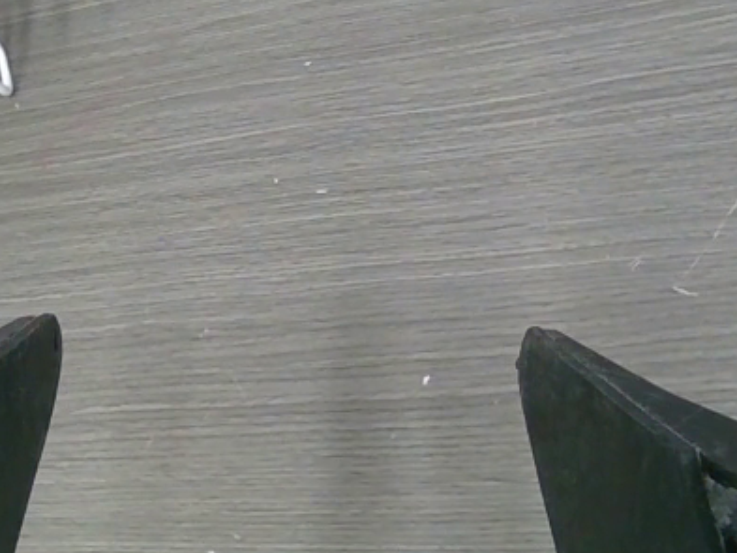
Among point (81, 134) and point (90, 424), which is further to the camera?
point (81, 134)

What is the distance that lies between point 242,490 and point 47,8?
0.901ft

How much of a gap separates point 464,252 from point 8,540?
0.219 metres

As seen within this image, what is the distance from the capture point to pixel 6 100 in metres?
0.397

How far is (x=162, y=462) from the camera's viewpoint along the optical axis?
1.040 feet

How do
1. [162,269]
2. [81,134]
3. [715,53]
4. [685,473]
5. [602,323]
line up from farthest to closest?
[81,134], [162,269], [715,53], [602,323], [685,473]

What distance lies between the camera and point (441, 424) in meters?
0.298

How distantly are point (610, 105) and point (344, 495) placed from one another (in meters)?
0.180

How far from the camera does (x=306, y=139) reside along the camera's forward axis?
1.144 feet

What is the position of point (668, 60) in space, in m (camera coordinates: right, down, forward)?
(0.116, -0.084, 0.322)

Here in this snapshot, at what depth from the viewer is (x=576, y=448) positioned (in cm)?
12.4

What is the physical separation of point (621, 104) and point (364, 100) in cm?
10.4

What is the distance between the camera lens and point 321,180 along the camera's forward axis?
34.1 centimetres

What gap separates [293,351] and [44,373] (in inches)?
7.16

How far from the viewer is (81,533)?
12.41 inches

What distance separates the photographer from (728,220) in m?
0.298

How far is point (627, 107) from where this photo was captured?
1.049 ft

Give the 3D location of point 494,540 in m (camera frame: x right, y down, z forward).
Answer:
(0.042, 0.089, 0.281)

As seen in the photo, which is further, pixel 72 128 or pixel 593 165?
pixel 72 128

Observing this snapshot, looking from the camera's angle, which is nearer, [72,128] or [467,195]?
[467,195]

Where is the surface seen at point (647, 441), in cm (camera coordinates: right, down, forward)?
(3.3, 1.9, 9.9)

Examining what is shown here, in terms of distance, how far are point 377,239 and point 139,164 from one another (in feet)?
0.399

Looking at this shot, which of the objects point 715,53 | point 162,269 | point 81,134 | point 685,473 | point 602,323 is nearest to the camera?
point 685,473
